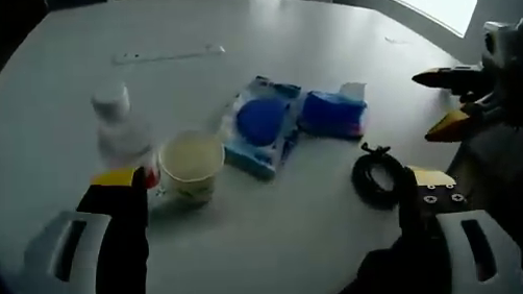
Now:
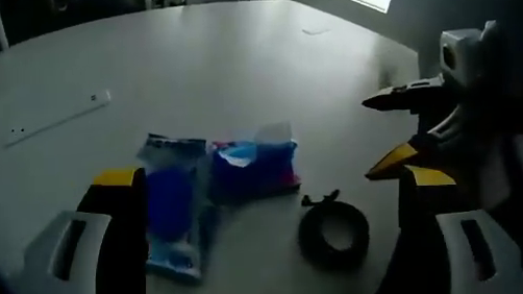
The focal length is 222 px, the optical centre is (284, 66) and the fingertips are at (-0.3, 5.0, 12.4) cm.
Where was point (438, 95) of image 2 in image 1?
[477, 80]
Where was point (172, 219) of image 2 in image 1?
[264, 132]
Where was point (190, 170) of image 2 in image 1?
[285, 104]
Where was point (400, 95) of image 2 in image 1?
[445, 75]
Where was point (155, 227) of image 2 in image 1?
[249, 134]
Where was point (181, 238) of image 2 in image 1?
[268, 145]
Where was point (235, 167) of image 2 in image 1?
[324, 101]
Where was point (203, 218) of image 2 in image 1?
[288, 137]
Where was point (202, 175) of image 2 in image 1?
[293, 109]
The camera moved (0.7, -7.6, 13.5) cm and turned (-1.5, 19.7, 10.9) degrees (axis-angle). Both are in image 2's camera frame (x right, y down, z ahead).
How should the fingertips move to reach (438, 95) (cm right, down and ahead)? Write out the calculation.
Same point in image 1: (477, 80)
Lens distortion: too large to triangulate
Depth ≈ 22.2 cm
Right of the camera ≈ 18.7 cm
Down from the camera ≈ 3.5 cm
From the fingertips = (right, down, depth) - fingertips = (18.7, 3.5, 22.2) - (-0.3, 5.0, 12.4) = (19.0, -1.5, 9.8) cm
Between the fingers? no
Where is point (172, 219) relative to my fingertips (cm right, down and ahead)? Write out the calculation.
Same point in image 1: (264, 132)
Lens distortion: too large to triangulate
Depth ≈ 20.7 cm
Right of the camera ≈ -14.4 cm
Down from the camera ≈ 19.5 cm
From the fingertips = (right, down, depth) - fingertips = (-14.4, 19.5, 20.7) - (-0.3, 5.0, 12.4) = (-14.1, 14.5, 8.3) cm
Between the fingers? no
